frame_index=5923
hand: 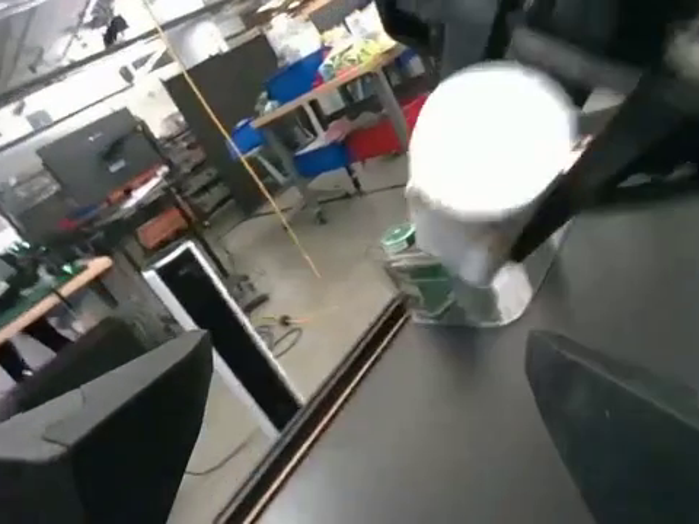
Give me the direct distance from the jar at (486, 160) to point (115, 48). Approximately 5228 millimetres
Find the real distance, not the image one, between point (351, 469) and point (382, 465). Approximately 31 millimetres
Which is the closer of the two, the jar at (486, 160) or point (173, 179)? The jar at (486, 160)
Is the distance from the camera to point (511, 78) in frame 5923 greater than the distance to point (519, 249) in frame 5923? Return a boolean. False
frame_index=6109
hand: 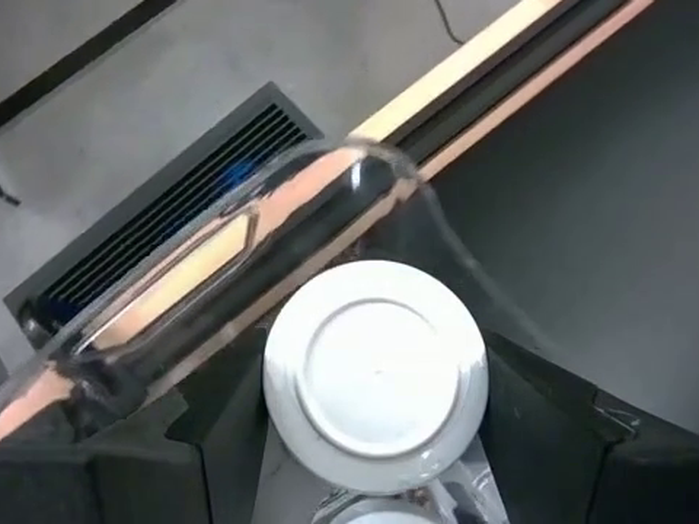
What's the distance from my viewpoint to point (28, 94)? Approximately 1288 millimetres
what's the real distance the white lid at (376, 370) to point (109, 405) Approximately 179 millimetres
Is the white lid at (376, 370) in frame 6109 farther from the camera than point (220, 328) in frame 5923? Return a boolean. False
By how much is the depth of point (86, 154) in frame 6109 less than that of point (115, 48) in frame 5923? 3177 millimetres
